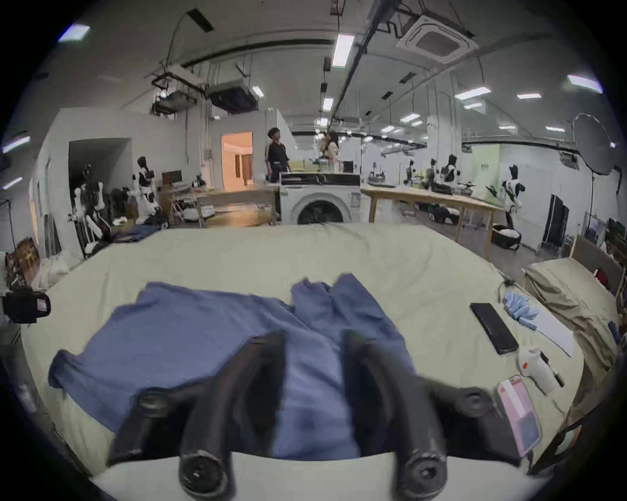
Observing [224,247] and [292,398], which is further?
[224,247]

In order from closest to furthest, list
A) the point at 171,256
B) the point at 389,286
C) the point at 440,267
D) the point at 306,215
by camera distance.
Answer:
the point at 389,286 → the point at 440,267 → the point at 171,256 → the point at 306,215

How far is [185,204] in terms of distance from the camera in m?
3.230

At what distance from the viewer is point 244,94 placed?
12.332 feet

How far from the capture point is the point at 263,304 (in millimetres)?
354

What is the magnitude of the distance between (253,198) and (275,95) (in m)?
8.316

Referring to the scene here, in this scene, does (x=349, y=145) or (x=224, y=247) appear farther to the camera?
(x=349, y=145)

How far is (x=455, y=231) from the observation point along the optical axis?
9.914ft

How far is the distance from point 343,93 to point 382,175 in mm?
3716

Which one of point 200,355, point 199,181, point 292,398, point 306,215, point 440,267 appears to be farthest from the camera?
point 199,181

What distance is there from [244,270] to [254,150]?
20.225 feet

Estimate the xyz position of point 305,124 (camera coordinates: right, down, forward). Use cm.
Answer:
(-37.5, -581.1, 725.5)

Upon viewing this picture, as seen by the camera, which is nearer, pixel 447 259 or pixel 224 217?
pixel 447 259

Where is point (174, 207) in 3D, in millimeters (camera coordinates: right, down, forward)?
(-3267, -1015, 3520)

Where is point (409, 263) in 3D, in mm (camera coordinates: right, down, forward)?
(311, 41, 549)

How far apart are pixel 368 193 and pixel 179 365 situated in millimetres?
1409

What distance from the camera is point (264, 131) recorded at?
5.153m

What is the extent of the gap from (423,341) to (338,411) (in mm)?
201

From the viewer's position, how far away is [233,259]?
1.894 ft

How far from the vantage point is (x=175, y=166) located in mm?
4277

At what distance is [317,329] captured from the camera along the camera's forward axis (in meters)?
0.306

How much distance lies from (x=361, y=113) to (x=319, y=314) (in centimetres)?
979.1

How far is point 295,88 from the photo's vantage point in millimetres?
6163
